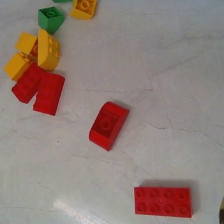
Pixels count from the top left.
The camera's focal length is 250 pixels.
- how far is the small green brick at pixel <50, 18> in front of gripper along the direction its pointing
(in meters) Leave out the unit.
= 0.365
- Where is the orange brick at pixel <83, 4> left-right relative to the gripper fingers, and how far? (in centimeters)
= left: 1.6
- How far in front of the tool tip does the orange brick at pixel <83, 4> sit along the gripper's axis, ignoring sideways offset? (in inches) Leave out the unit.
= 14.4
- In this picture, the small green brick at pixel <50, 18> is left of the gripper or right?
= left
